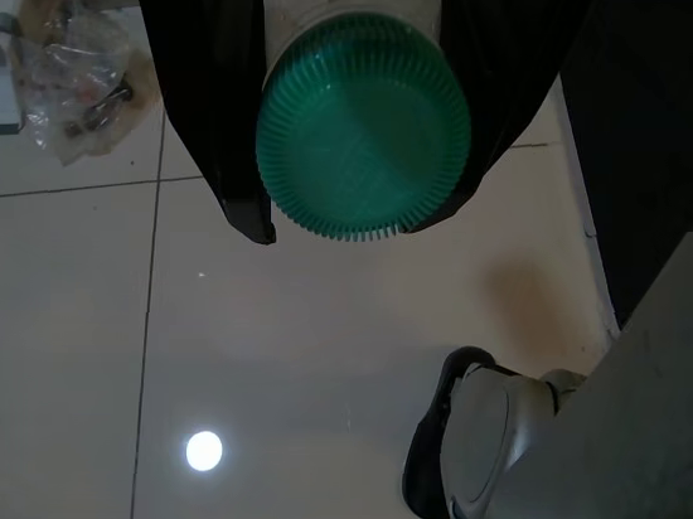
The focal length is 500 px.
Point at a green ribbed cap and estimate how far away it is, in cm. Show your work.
Location: (364, 121)
Endpoints: (257, 125), (470, 125)
Size in pixels = 470 − 257 = 213 px
True size ≈ 3.0 cm
Distance from the camera = focal length × true size / size in pixels = 500 × 3.0 / 213 = 7.0 cm
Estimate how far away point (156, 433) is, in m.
0.535
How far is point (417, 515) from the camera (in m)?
0.479
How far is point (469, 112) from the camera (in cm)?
7.6
